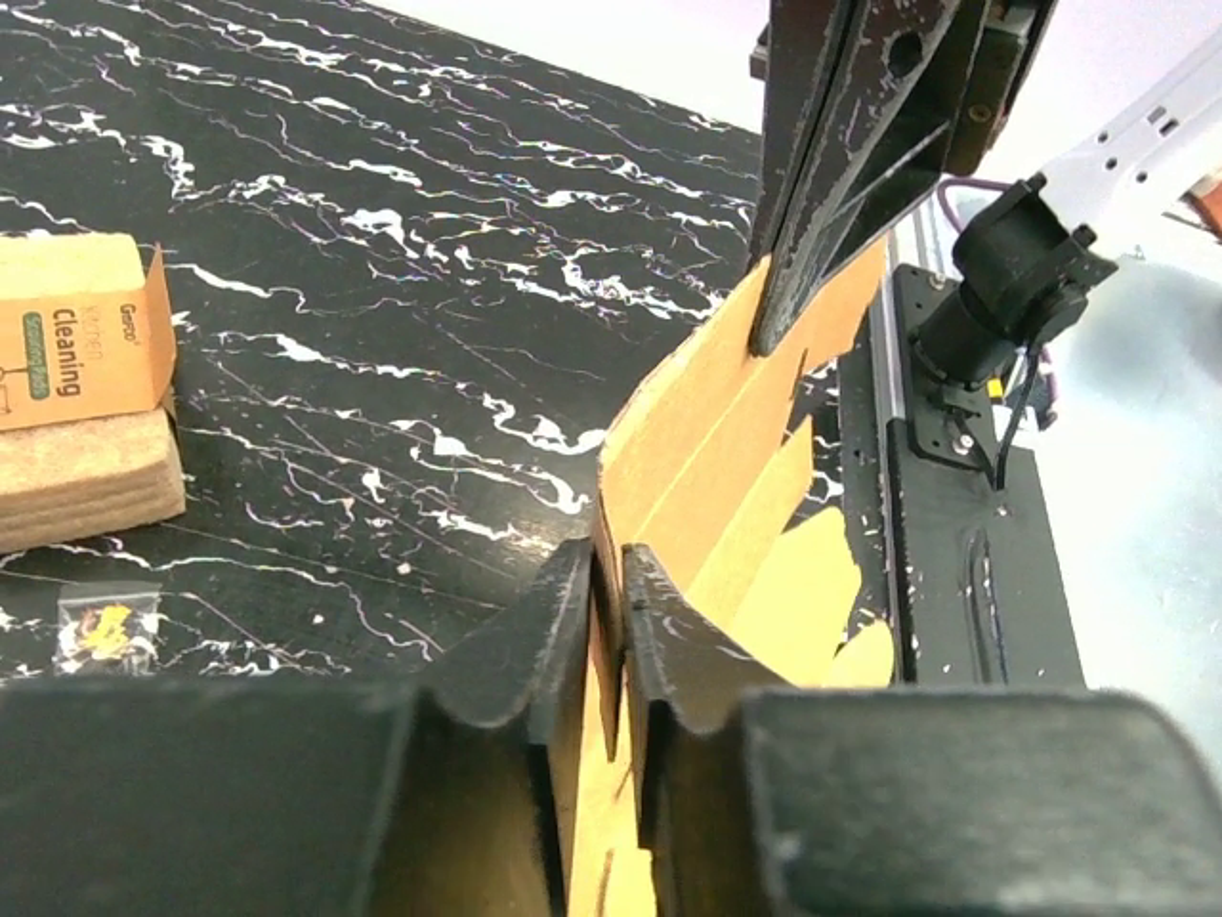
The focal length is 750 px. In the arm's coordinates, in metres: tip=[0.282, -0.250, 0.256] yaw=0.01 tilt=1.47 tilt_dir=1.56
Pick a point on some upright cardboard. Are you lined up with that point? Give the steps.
Upright cardboard: at (716, 411)
Spot straight below the gripper: (604, 562)
Gap right in the image ≈ 0.036 m
Gap up in the image ≈ 0.060 m
Image right, in the arm's axes = (cos(yaw), sin(yaw)) = (cos(0.01), sin(0.01)) = (1.000, 0.010)
Image up, in the arm's axes = (-sin(yaw), cos(yaw)) = (-0.010, 1.000)
Move = gap right × image right + gap up × image up = 0.036 × (1.000, 0.010) + 0.060 × (-0.010, 1.000) = (0.035, 0.060) m
New position = tip + move = (0.282, -0.250) + (0.035, 0.060) = (0.317, -0.190) m
Length of the move = √(0.035² + 0.060²) = 0.069 m
Lined up (within 0.02 m)? 0.069 ≥ 0.02, so no
